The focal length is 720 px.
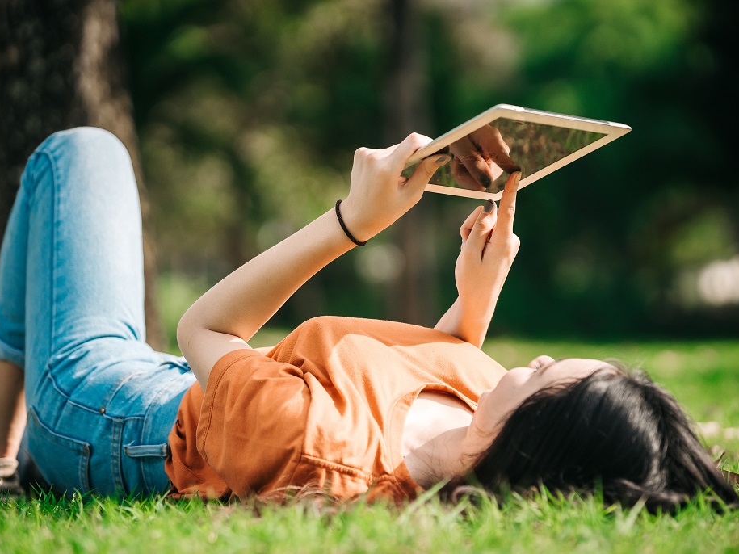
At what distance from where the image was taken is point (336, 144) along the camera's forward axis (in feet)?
50.1

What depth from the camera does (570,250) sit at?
663 inches

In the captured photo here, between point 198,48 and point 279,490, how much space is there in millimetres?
12501

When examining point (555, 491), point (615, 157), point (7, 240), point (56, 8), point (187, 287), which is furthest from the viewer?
point (187, 287)

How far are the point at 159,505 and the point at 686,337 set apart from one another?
45.3 ft

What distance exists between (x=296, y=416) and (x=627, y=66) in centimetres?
1468

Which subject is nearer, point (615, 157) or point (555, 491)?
point (555, 491)

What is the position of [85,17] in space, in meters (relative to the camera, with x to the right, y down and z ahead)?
(-1.83, -1.67, 4.62)

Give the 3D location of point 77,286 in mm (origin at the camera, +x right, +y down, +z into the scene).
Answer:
(-1000, 32, 2460)

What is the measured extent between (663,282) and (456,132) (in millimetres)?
16369

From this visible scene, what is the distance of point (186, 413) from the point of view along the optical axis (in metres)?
2.09

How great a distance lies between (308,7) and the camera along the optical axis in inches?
459

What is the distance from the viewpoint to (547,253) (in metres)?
16.6

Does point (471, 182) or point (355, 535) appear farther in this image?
point (471, 182)

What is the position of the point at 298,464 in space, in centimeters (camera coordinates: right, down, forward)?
(-17, 45, 173)

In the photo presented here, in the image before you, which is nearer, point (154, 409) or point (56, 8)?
point (154, 409)

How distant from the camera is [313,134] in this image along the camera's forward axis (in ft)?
50.0

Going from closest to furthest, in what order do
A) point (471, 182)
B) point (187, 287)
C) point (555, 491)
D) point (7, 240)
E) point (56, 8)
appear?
point (555, 491) → point (471, 182) → point (7, 240) → point (56, 8) → point (187, 287)

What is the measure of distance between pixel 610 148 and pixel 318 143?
6.05m

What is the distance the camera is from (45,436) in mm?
2307

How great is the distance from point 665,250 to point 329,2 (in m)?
11.0

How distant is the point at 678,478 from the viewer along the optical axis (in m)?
1.85

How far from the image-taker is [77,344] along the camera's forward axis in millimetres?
2391
